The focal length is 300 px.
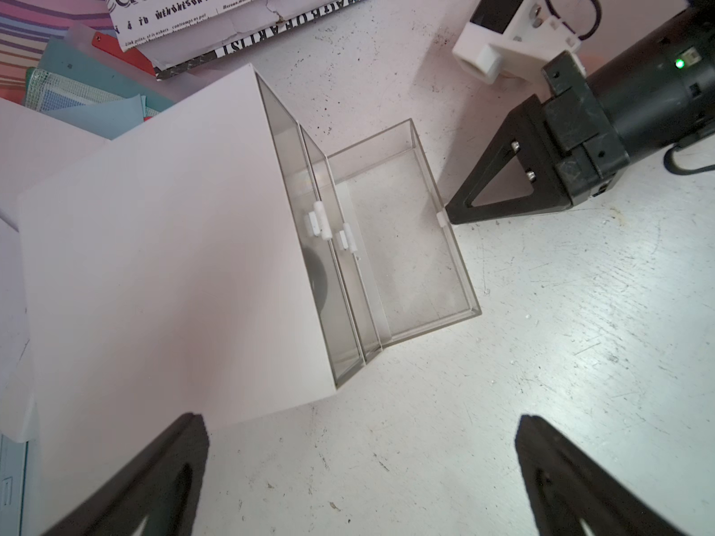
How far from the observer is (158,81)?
1.053 ft

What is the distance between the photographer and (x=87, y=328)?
0.559 ft

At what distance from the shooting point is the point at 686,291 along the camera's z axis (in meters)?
0.208

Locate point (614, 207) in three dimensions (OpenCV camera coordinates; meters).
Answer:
(0.204, -0.045, 0.225)

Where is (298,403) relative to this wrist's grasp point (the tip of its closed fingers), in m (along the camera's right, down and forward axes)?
(-0.030, 0.005, 0.035)

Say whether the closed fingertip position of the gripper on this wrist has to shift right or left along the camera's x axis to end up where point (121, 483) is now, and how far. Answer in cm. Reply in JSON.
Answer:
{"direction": "left", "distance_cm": 5.7}

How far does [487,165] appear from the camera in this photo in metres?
0.209

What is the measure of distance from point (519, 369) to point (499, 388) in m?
0.022

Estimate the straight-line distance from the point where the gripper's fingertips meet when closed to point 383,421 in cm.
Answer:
18.1

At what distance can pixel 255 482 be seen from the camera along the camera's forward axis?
0.287 m

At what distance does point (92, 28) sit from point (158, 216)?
35.8 centimetres

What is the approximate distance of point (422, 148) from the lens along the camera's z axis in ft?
0.881

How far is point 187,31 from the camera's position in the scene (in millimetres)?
277

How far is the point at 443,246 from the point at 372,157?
0.105 meters

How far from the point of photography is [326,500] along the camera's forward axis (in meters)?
0.267

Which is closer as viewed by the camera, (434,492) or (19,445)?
(434,492)

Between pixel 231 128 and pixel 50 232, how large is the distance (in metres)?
0.127

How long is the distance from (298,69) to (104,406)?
1.020 feet

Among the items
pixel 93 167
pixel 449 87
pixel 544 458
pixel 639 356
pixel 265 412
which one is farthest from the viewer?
pixel 449 87

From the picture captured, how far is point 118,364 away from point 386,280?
0.616 feet

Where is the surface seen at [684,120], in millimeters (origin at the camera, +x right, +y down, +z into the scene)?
(176, -74, 149)

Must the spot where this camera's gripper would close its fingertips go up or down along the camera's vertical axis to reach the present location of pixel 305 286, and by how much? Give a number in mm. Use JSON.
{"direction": "up", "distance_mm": 41}

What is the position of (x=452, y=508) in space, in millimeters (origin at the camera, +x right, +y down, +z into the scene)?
(77, 181, 239)

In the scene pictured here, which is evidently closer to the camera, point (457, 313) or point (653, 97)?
point (653, 97)

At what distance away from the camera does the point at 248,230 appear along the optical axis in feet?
0.484

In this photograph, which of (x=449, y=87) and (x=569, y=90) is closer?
(x=569, y=90)

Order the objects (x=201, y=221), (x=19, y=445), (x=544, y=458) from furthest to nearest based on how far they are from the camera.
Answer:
(x=19, y=445) → (x=201, y=221) → (x=544, y=458)
